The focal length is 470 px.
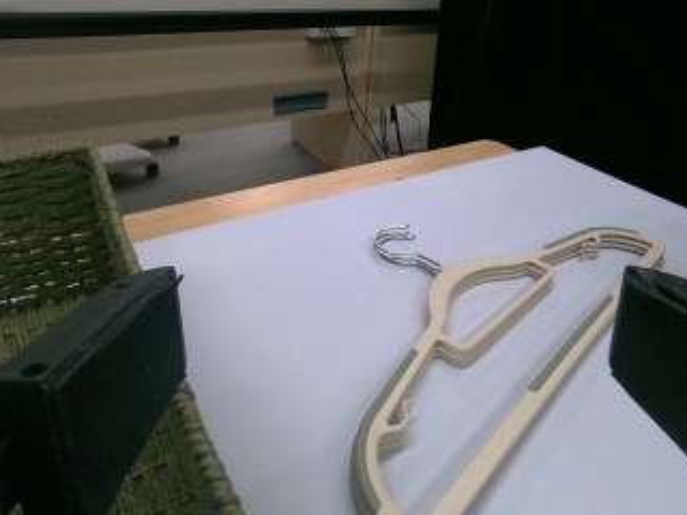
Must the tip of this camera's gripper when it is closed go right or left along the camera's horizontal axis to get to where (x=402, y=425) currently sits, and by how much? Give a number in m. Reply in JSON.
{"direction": "right", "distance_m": 0.024}

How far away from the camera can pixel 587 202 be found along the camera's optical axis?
56.5 cm

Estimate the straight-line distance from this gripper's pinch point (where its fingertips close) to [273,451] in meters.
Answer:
0.197

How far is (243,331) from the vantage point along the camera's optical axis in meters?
0.352

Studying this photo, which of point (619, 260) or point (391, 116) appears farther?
point (391, 116)

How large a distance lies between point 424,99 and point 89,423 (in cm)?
200.7

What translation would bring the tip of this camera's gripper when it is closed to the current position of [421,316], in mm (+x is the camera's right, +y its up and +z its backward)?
(53, -40, -263)

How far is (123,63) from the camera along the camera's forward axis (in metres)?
1.299

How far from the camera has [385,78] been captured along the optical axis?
176.0 cm

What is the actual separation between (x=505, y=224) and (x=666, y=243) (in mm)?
172

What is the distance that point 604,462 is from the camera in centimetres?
27.5

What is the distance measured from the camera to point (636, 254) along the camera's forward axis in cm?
47.6

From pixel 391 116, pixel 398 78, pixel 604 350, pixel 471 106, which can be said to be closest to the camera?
pixel 604 350

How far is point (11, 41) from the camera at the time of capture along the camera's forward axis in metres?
1.144

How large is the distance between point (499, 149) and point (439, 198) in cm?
27.4

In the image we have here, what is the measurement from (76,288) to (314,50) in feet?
4.633

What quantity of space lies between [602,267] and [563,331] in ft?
0.400

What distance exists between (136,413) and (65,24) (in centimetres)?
108.4

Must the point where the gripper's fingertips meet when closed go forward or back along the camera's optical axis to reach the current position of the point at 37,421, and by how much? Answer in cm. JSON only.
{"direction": "back", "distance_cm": 5.6}

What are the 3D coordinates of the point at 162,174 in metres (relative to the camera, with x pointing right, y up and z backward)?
(-0.750, 0.343, -1.934)

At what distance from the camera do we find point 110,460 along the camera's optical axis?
6.8 cm

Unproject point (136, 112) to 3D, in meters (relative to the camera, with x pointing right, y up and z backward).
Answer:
(-0.612, 0.430, -1.380)

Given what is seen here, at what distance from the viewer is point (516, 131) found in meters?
1.420

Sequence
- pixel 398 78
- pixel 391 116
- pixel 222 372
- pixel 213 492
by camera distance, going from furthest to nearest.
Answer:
pixel 391 116, pixel 398 78, pixel 222 372, pixel 213 492

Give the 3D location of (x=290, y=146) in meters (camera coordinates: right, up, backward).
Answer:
(-0.254, 0.537, -2.266)

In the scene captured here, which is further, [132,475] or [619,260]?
[619,260]

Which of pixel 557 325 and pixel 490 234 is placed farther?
pixel 490 234
